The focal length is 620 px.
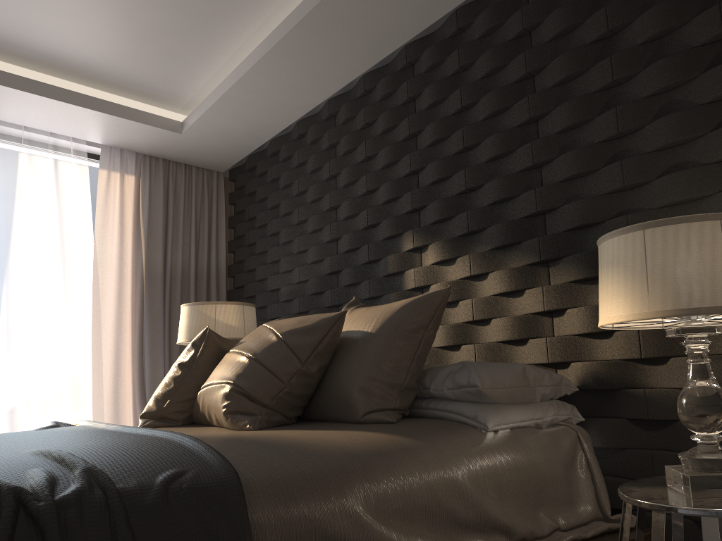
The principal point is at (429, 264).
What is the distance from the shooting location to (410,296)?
3.12m

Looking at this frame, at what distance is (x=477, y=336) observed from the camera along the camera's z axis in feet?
8.99

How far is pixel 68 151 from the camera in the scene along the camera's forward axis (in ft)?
14.1

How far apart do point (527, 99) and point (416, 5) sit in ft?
2.67

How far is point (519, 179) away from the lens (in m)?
2.59

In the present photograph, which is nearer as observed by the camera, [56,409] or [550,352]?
[550,352]

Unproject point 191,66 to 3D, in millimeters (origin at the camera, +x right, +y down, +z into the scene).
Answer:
(-1448, -1206, 3779)

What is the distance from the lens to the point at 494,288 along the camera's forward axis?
264cm

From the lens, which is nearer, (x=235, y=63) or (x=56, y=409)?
(x=235, y=63)

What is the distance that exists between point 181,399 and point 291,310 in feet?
5.69

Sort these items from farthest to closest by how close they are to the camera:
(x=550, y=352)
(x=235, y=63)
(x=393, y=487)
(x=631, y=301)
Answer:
(x=235, y=63), (x=550, y=352), (x=393, y=487), (x=631, y=301)

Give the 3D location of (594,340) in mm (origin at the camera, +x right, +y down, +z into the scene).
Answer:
(601, 279, 2264)

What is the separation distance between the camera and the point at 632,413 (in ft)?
6.86

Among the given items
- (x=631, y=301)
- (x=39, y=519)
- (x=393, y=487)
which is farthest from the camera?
(x=393, y=487)

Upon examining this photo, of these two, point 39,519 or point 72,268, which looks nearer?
point 39,519

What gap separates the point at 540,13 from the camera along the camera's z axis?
257cm

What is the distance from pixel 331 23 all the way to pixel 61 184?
2432 millimetres

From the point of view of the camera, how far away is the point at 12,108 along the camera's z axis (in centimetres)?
384

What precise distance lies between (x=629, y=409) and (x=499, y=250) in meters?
0.87

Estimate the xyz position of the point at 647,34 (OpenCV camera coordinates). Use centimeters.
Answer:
(76, -80, 215)

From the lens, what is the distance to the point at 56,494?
1.17 metres

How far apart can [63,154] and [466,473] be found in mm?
3886

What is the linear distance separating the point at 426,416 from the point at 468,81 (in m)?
1.59
